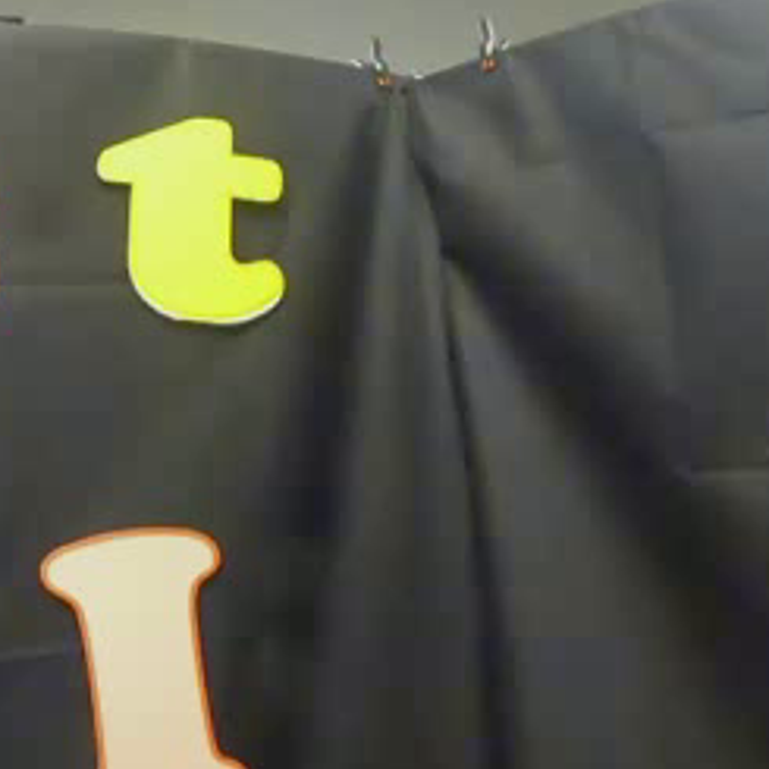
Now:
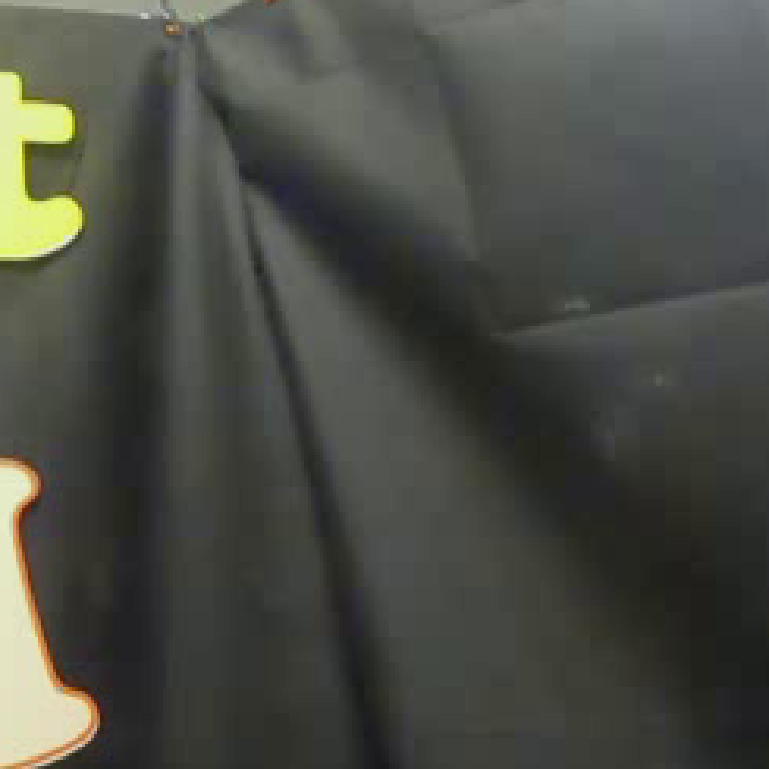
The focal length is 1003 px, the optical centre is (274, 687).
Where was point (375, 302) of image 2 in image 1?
[566, 410]
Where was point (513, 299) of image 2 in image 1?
[701, 437]
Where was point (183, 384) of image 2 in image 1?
[371, 469]
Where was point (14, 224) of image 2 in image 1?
[216, 285]
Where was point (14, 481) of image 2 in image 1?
[195, 553]
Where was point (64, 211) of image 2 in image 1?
[266, 276]
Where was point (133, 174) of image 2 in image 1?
[336, 239]
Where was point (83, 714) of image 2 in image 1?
out of view
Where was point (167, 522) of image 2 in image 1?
[340, 605]
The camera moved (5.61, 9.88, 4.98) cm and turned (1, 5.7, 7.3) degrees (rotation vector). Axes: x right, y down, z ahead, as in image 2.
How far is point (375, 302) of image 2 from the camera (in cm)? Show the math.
In image 1: (566, 410)
Lens distortion: too large to triangulate
Depth ≈ 89.6 cm
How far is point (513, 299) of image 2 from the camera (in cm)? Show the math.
In image 1: (701, 437)
Lens distortion: too large to triangulate
Depth ≈ 80.0 cm
